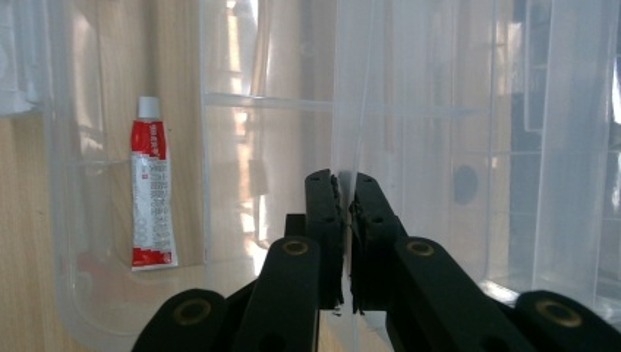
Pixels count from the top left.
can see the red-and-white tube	yes
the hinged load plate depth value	not visible
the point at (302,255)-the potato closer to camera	no potato visible
